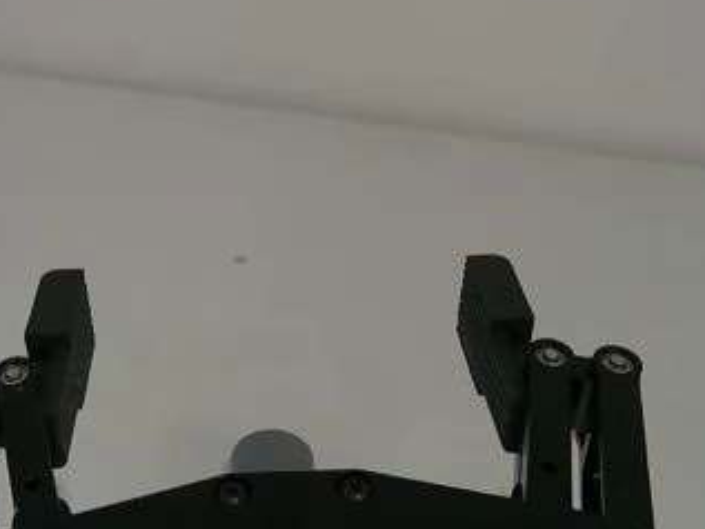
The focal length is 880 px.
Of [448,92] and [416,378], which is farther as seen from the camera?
[448,92]

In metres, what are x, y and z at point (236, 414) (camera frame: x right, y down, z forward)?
(-0.043, 0.055, 0.327)

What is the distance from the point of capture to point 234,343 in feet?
1.162

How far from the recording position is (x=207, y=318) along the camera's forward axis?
36.4cm

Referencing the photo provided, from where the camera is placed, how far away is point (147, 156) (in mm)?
451

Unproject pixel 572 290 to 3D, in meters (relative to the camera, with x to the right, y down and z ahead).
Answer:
(0.097, 0.010, 0.407)

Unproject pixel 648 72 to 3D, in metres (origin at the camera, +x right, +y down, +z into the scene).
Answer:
(0.158, -0.105, 0.485)

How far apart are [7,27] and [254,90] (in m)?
0.163

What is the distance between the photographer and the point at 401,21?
0.486 m

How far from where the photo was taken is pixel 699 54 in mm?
475

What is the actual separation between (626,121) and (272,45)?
204 millimetres

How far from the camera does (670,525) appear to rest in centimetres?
31.6

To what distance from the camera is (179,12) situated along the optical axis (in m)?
0.500

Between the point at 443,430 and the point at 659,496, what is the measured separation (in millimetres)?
75

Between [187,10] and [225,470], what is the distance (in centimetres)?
29.7

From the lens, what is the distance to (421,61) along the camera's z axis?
1.635ft

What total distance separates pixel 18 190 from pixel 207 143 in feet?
0.348

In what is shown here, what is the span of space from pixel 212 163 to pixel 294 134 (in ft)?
0.185

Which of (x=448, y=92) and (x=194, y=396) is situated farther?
(x=448, y=92)

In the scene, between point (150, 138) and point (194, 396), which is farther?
point (150, 138)

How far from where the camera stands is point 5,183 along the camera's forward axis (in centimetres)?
41.8
